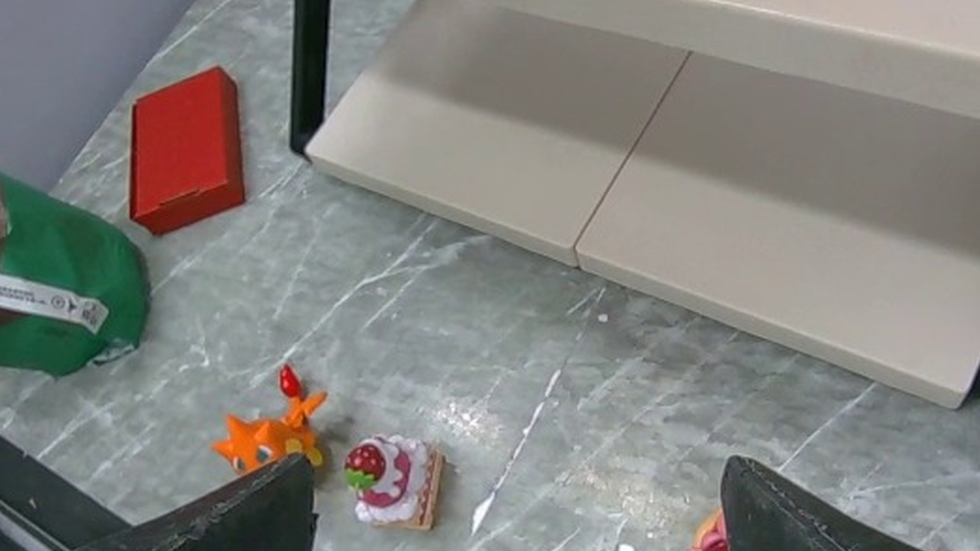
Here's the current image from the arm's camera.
Does the red block measure wider than 7 centimeters across? Reply YES or NO. -> YES
Out of the orange spiky toy and the red block, which is closer in? -> orange spiky toy
